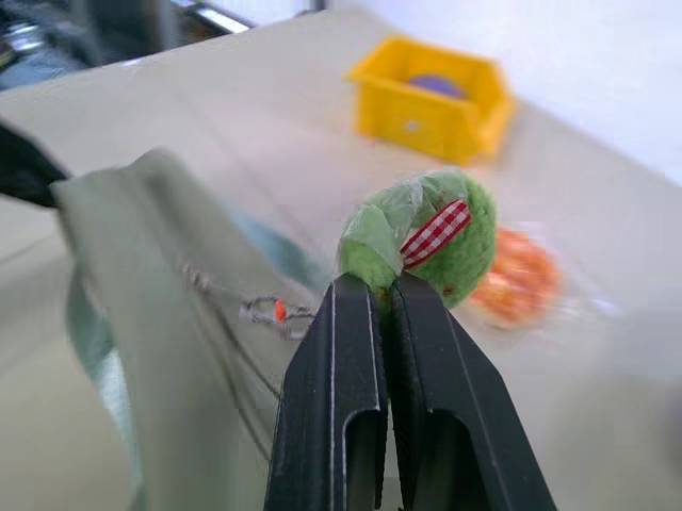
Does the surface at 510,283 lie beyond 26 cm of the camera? yes
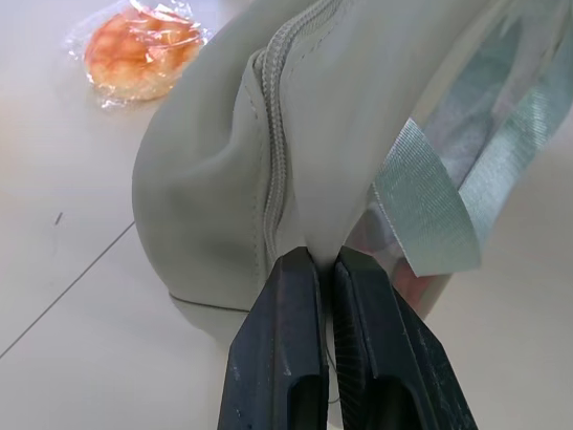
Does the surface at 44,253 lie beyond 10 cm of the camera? yes
